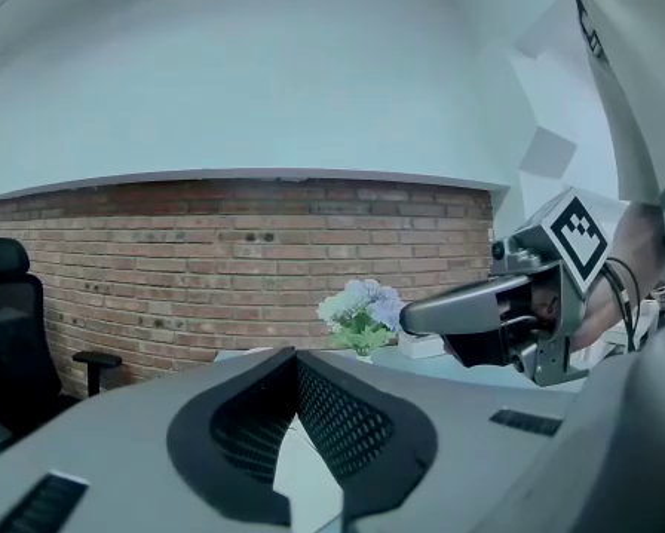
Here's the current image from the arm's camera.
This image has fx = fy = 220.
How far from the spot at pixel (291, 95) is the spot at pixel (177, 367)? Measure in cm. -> approx. 115 centimetres
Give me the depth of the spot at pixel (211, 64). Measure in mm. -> approx. 579 millimetres
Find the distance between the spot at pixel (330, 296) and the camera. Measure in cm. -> approx. 85 centimetres
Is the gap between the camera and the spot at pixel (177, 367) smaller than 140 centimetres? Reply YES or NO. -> YES
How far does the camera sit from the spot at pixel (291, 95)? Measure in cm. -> approx. 65 centimetres
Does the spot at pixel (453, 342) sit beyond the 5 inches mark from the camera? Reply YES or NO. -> YES
